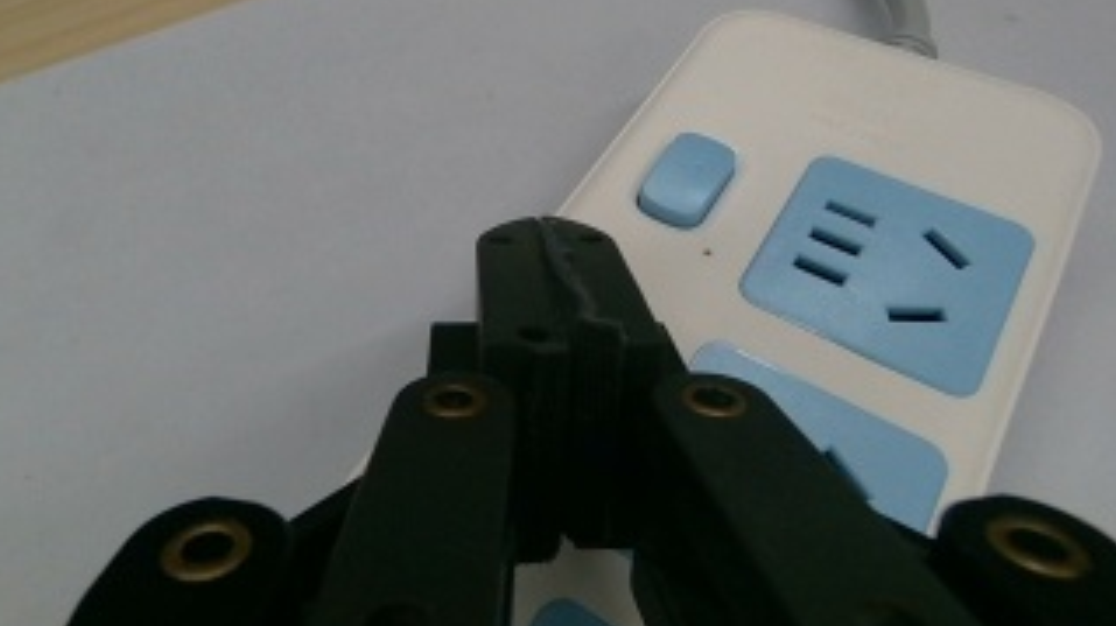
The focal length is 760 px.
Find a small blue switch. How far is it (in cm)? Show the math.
Position in the image: (690, 176)
Opposite edges: (655, 161), (715, 197)
Apparent span = sqrt((715 - 655)^2 + (197 - 161)^2) = 70 px
True span: about 1.1 cm
Distance = focal length * true span / apparent span = 760 * 1.1 / 70 = 11.9 cm
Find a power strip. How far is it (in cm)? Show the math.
Position in the image: (834, 190)
Opposite edges: (674, 75), (1031, 351)
Apparent span = sqrt((1031 - 674)^2 + (351 - 75)^2) = 451 px
True span: about 7.2 cm
Distance = focal length * true span / apparent span = 760 * 7.2 / 451 = 12.1 cm
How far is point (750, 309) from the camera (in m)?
0.11
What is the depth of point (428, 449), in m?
0.07
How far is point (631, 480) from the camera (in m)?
0.08
